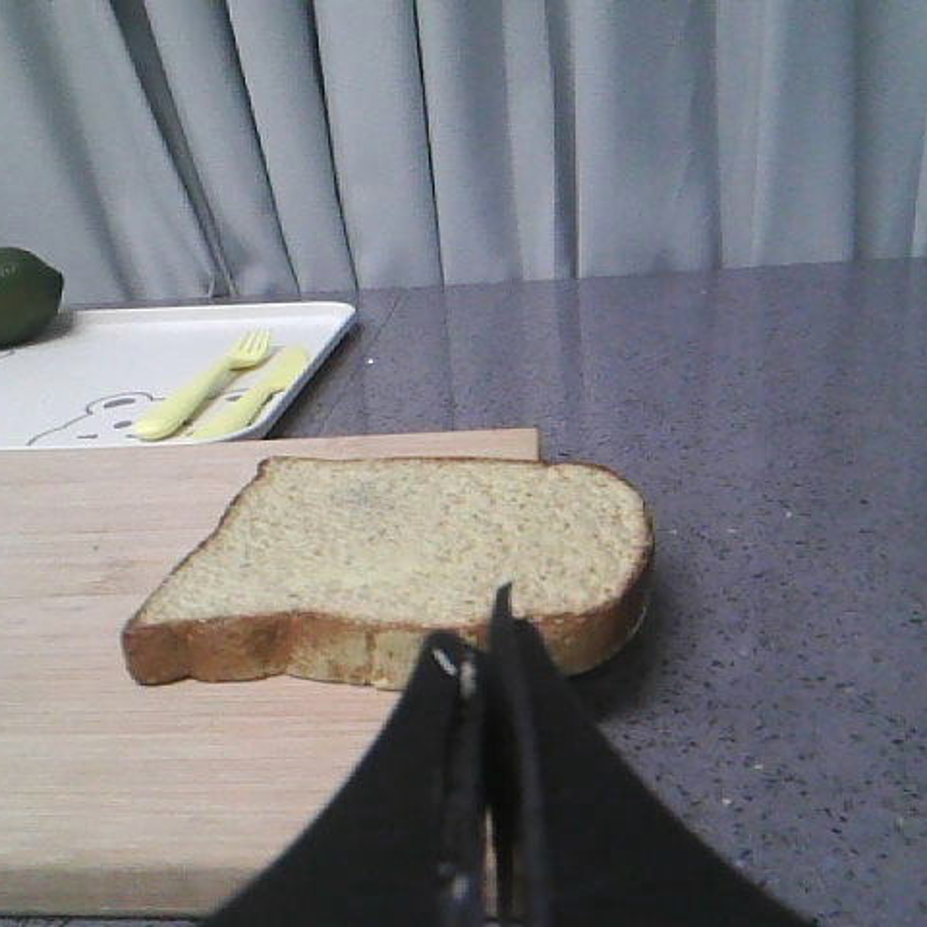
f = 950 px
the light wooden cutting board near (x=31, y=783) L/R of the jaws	Left.
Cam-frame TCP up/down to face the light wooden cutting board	Down.
